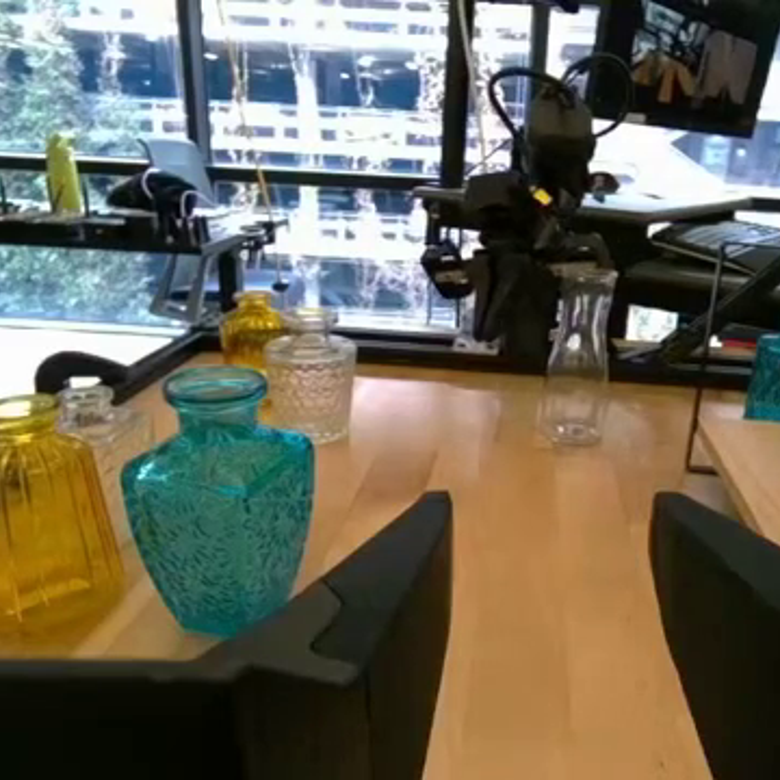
Suppose the camera were aimed squarely at the squarish teal-blue vase at (222, 486). Which way, left or right, should it pan to center the ribbed amber vase at (37, 529)?
left

If the camera image were flipped horizontally, on which side of the squarish teal-blue vase at (222, 486) would the ribbed amber vase at (37, 529) appear, right or left?
right

